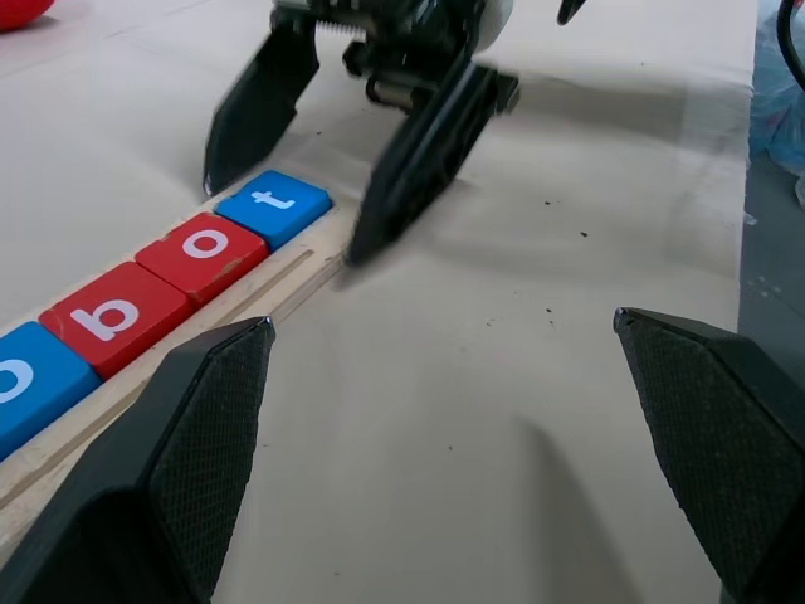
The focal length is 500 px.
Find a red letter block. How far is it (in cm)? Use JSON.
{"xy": [208, 252], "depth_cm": 16.1}
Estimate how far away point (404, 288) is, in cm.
16.3
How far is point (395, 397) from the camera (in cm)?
13.4
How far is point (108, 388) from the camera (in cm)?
12.9
